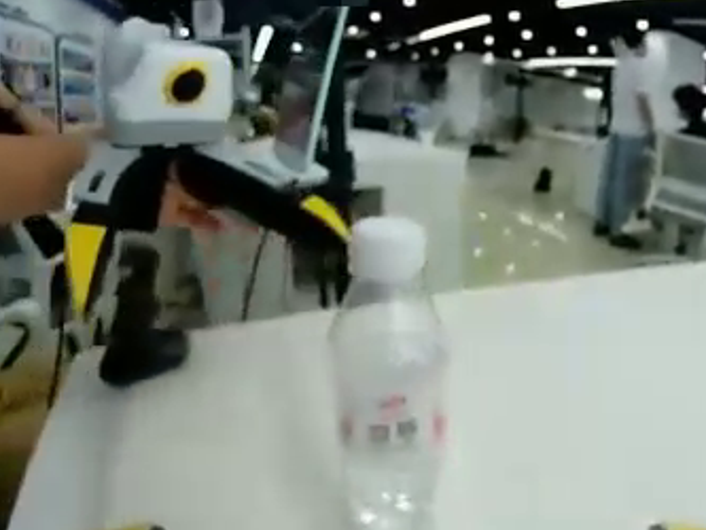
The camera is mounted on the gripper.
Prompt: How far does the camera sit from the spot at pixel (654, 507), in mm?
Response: 215 mm.

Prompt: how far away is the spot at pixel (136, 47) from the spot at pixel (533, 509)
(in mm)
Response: 370 mm.

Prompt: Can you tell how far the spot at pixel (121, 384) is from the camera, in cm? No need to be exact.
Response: 38 cm.

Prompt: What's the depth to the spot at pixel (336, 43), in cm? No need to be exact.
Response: 49 cm.

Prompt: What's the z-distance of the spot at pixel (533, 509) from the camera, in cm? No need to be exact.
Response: 23 cm.

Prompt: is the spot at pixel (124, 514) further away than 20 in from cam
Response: No.

